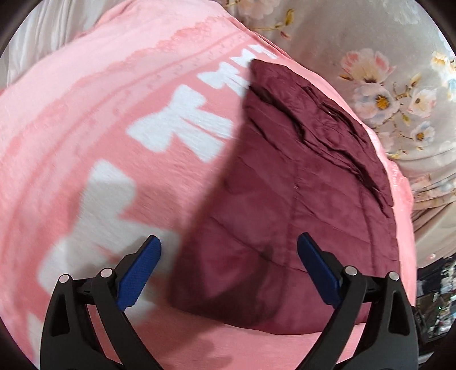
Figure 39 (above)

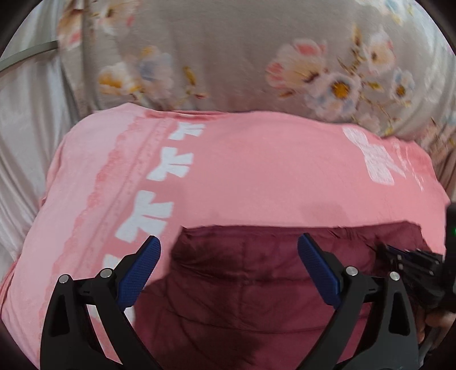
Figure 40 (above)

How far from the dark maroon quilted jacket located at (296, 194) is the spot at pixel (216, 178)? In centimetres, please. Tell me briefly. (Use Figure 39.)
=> I get 8.7 cm.
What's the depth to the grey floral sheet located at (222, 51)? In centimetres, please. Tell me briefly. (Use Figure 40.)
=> It's roughly 36.0 cm from the lens.
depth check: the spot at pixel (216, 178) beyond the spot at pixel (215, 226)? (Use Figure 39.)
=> Yes
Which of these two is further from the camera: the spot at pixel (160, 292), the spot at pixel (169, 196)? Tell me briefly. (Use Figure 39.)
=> The spot at pixel (169, 196), it's more distant.
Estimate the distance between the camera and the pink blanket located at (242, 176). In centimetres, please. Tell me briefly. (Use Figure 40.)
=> I'd say 36.6 cm.
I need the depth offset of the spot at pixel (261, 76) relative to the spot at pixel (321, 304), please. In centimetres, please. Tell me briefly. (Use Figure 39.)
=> Roughly 16.5 cm farther from the camera.
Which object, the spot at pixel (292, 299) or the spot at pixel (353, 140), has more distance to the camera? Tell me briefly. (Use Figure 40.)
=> The spot at pixel (353, 140) is the farther one.
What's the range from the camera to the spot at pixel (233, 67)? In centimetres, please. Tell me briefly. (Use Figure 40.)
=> Roughly 40.1 cm.
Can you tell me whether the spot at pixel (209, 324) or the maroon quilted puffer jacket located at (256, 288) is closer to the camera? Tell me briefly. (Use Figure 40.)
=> That's the spot at pixel (209, 324).
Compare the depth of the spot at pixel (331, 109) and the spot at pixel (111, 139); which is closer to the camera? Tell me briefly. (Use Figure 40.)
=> Going with the spot at pixel (111, 139).
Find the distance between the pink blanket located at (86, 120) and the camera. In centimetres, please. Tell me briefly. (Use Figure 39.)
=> Looks like 12.1 cm.
